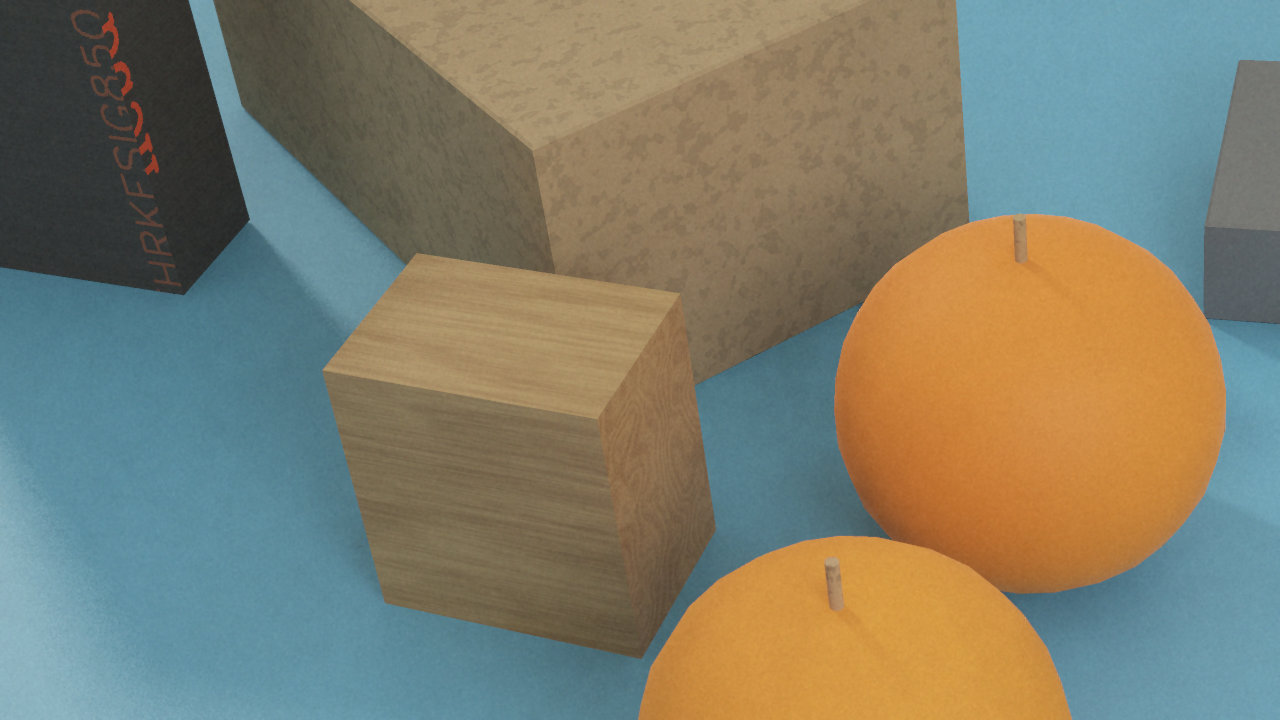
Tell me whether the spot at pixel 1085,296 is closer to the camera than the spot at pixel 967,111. Yes.
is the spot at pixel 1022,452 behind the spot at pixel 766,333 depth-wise No.
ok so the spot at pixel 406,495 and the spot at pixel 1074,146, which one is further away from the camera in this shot The spot at pixel 1074,146.
